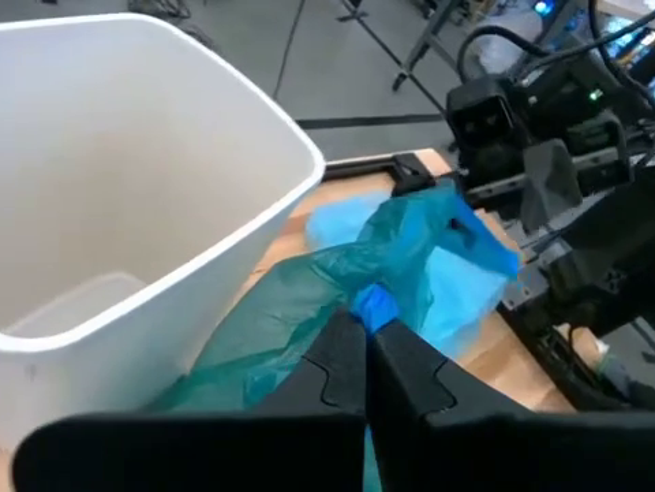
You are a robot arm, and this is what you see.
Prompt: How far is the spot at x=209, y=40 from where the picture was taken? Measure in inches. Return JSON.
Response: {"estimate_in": 93.3}

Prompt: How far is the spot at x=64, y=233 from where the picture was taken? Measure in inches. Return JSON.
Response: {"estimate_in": 15.6}

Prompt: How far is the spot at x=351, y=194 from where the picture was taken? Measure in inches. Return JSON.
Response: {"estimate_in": 29.5}

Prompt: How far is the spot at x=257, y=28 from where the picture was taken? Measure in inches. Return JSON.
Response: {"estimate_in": 104.9}

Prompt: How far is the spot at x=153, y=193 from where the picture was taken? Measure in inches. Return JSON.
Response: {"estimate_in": 15.6}

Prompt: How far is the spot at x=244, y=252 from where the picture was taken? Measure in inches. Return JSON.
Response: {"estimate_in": 10.5}

